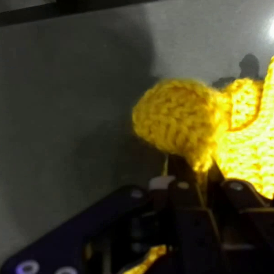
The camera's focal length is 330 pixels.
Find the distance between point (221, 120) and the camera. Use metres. 0.166 m
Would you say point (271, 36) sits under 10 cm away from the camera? No
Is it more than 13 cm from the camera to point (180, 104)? Yes
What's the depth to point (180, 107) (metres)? 0.164 m
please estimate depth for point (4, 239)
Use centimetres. 22.5 cm
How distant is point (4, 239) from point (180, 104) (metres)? 0.153 m
